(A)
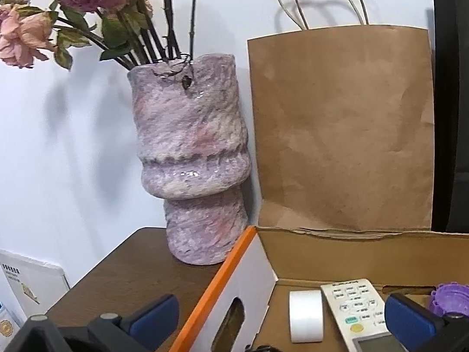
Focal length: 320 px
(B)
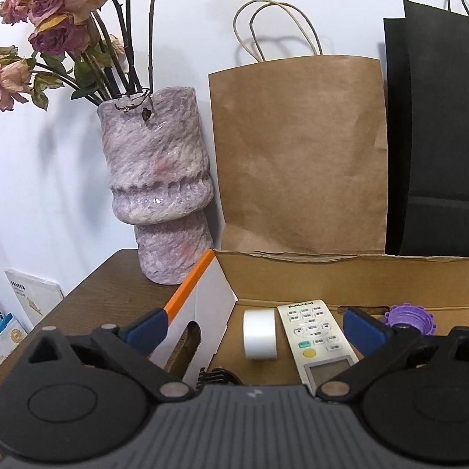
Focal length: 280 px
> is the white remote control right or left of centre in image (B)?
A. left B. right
B
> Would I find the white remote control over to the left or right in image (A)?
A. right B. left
A
